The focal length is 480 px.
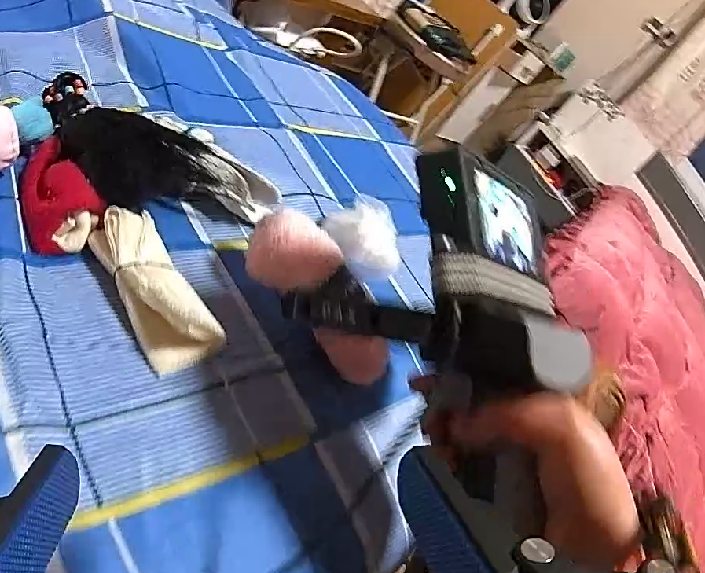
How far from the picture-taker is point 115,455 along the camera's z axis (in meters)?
0.20

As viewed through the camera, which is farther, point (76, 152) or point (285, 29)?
point (285, 29)

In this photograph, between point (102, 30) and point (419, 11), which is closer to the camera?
point (102, 30)

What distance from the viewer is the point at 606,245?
45.60 inches

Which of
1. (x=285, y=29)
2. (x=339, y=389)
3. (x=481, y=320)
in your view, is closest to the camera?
(x=481, y=320)

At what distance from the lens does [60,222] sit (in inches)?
9.67

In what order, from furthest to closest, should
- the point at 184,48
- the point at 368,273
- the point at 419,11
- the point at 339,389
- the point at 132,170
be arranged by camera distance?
the point at 419,11 > the point at 184,48 > the point at 368,273 > the point at 339,389 > the point at 132,170

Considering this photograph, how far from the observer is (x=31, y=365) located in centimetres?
20.2

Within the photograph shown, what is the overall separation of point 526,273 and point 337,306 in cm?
9.7

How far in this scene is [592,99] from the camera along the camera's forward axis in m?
2.38

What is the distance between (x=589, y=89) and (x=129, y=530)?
2923 millimetres

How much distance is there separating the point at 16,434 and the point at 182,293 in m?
0.12

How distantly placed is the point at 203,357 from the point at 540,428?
0.19 metres

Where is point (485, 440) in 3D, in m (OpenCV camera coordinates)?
(0.061, 0.066, 0.201)

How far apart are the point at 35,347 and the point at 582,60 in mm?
3020

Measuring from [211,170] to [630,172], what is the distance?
270.9 cm

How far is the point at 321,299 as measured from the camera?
25.1 cm

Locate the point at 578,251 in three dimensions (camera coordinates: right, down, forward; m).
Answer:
(0.533, -0.084, 1.037)

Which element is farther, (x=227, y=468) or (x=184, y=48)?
(x=184, y=48)

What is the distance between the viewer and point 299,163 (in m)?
0.48

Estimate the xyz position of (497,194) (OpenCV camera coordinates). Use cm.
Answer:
(7.4, -4.6, 23.3)

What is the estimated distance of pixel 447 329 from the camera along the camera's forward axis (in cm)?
20.1

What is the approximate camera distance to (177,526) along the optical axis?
20.4 cm
